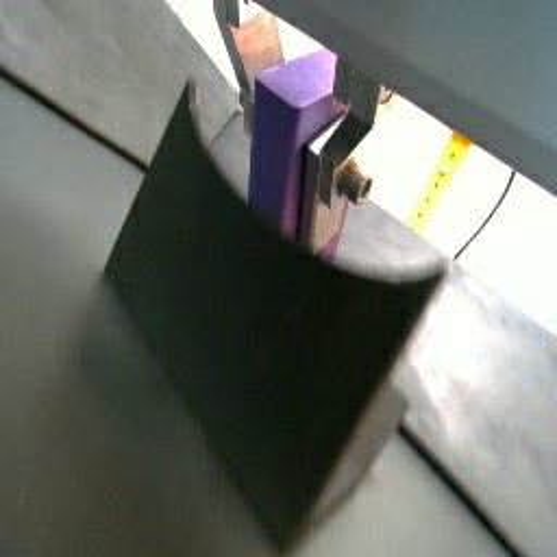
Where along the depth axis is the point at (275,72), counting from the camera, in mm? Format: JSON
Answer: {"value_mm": 117}
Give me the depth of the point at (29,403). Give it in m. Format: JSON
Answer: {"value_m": 0.077}
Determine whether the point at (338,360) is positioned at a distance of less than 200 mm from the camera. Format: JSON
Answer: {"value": true}
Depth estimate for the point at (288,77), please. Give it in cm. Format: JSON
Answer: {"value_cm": 11.6}
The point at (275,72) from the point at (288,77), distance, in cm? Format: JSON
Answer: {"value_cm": 0.5}
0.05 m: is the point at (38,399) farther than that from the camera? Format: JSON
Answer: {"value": true}
